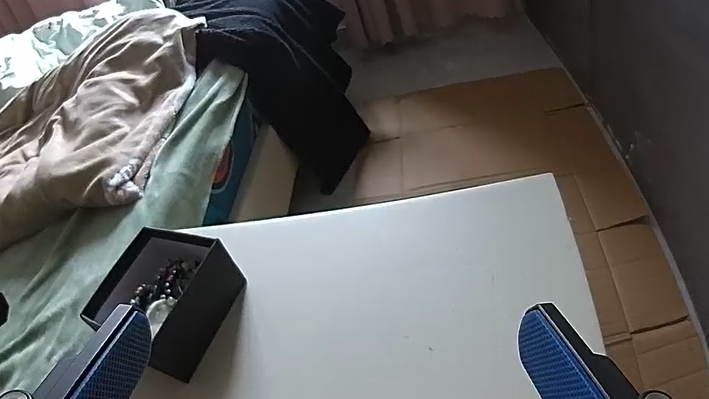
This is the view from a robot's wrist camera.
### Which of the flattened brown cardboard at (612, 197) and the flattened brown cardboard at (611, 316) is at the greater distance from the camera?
Farther: the flattened brown cardboard at (612, 197)

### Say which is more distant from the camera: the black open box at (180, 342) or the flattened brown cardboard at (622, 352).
It's the flattened brown cardboard.

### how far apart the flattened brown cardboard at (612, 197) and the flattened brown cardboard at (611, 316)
The distance is about 30.2 centimeters.

